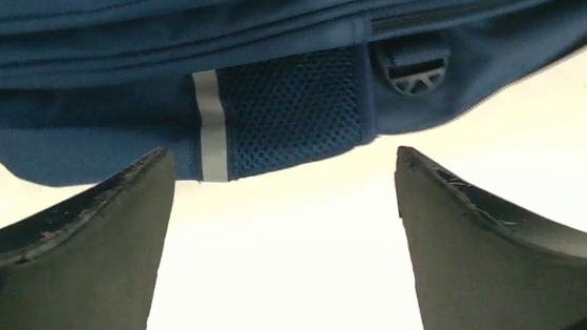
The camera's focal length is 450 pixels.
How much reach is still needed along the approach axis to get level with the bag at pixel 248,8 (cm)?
~4.4cm
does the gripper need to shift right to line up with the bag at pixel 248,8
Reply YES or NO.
NO
